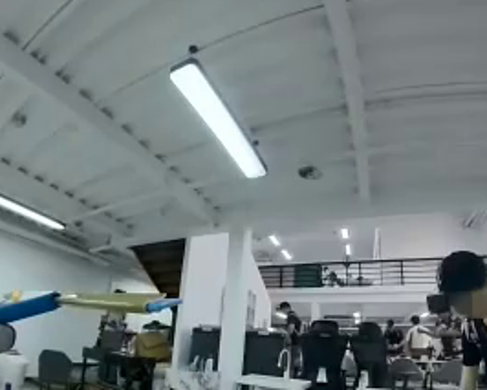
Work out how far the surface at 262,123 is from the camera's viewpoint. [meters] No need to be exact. Approx. 2.6 m.
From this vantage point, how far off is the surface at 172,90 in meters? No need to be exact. Approx. 2.3 m.
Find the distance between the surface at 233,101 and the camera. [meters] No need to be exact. Approx. 2.4 m.
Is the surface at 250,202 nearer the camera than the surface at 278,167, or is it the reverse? The surface at 278,167.
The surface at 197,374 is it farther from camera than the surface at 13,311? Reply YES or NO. YES.
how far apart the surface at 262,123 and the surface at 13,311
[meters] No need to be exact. Approx. 2.6 m.
